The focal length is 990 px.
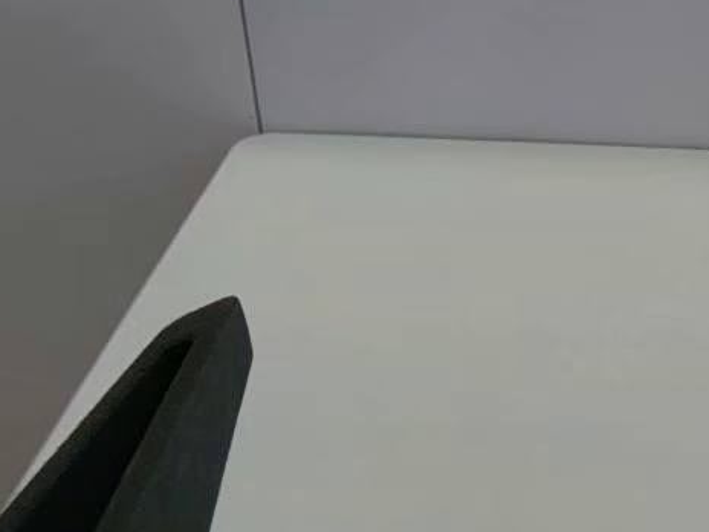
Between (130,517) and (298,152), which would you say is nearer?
(130,517)

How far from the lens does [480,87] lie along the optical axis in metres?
0.750

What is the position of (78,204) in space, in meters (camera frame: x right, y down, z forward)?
(-0.219, -0.048, 0.885)

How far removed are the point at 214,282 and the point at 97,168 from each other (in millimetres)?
286

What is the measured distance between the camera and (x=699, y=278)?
585 mm

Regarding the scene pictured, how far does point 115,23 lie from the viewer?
0.791 m

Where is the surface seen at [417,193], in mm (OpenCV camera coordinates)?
(46, -50, 698)

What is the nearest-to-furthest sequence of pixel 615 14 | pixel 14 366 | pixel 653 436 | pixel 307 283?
pixel 653 436
pixel 307 283
pixel 615 14
pixel 14 366

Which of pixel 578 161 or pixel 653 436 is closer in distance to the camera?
pixel 653 436

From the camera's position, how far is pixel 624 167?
2.342 feet

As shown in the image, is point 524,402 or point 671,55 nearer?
point 524,402

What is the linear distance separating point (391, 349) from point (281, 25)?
31.3 cm

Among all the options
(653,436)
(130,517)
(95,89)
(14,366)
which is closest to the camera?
(130,517)

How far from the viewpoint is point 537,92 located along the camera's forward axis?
74.1 cm

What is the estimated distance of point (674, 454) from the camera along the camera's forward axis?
0.455 meters

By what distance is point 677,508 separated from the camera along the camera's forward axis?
1.395ft

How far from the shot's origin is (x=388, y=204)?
687mm

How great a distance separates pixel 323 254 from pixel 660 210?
0.230 metres

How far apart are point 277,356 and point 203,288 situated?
0.276 feet

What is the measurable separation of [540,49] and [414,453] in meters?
0.367

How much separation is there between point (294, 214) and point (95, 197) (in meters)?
0.259

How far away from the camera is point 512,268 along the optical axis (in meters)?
0.609

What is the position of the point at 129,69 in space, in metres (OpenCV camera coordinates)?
(-0.162, -0.144, 0.808)
